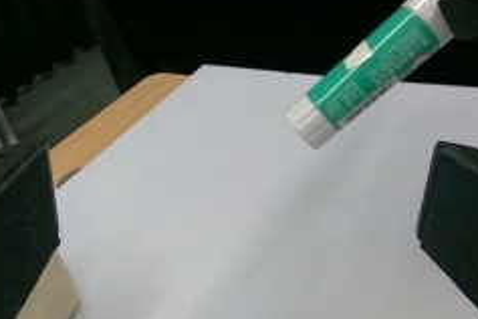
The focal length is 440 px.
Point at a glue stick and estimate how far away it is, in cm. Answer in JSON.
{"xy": [412, 35], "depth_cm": 18.7}
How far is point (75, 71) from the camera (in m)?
2.415
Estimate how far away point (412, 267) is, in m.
0.293
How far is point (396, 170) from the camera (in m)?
0.371
